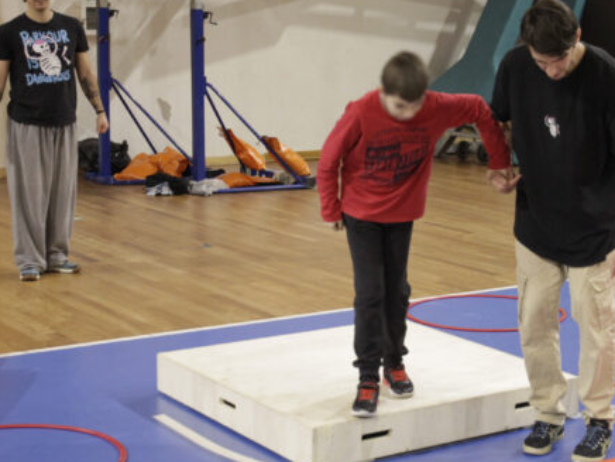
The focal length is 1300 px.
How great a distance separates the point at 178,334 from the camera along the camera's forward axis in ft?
20.1

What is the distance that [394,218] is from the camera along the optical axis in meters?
4.31

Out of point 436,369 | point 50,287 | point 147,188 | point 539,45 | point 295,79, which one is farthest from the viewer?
point 295,79

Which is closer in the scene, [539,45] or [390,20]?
[539,45]

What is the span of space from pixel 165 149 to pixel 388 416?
8.09m

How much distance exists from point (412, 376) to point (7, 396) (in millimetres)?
1570

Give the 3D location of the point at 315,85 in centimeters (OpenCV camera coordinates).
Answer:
(8, -151, 1357)

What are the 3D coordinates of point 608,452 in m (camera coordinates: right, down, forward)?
(1.02, 0.76, 4.36)

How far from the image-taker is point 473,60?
12.9 m

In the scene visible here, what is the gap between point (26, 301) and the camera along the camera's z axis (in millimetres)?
6793

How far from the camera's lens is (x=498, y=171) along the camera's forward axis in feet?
13.9

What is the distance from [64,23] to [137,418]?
2966mm

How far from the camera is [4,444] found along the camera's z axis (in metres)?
4.59

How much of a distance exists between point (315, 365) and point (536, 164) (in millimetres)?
1339

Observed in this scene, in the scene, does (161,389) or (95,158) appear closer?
(161,389)

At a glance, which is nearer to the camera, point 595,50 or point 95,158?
point 595,50

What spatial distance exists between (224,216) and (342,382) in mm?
4994

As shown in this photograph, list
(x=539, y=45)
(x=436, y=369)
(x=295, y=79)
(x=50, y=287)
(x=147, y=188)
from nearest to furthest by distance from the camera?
(x=539, y=45), (x=436, y=369), (x=50, y=287), (x=147, y=188), (x=295, y=79)

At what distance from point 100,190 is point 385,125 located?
7047mm

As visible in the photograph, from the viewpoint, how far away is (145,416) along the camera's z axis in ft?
16.0

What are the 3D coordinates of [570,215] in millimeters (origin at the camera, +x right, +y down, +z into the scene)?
(832, -49, 4063)

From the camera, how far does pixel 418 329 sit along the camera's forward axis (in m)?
5.48

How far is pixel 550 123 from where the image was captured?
400 cm
